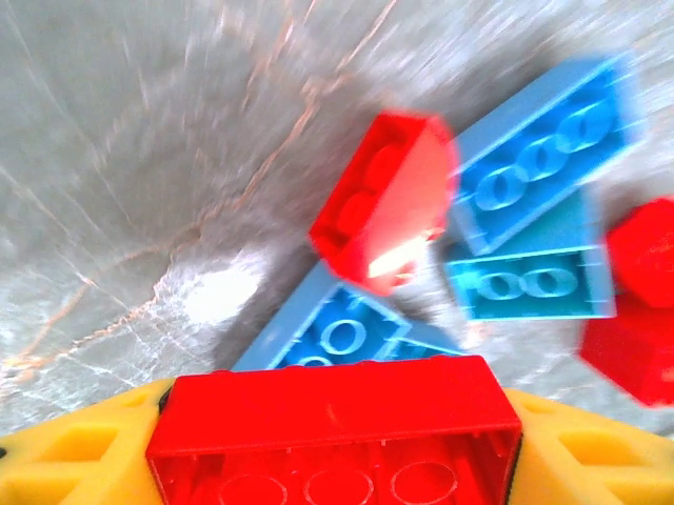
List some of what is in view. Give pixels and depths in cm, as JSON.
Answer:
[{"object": "long red lego", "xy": [336, 420], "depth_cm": 7.1}]

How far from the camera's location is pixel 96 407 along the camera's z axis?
7.7 centimetres

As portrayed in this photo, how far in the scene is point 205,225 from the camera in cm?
12.9

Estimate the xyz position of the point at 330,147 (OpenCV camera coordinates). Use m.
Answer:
(-0.001, -0.033, 0.131)

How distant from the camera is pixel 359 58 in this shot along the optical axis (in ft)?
0.40

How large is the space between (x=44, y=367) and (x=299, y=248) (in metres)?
0.09

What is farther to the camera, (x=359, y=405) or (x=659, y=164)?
(x=659, y=164)

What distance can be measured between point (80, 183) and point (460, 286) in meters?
0.13

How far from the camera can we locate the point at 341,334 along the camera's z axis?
0.441 feet

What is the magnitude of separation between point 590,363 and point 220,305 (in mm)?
175

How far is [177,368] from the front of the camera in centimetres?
14.6

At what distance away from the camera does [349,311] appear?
132 mm

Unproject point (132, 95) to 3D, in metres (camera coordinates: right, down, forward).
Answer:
(-0.054, -0.043, 0.110)

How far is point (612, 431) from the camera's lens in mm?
69

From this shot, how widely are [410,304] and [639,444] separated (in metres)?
0.10

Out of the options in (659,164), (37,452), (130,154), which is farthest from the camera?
(659,164)

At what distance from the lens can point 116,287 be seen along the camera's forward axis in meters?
0.13

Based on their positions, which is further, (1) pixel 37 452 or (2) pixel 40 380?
(2) pixel 40 380
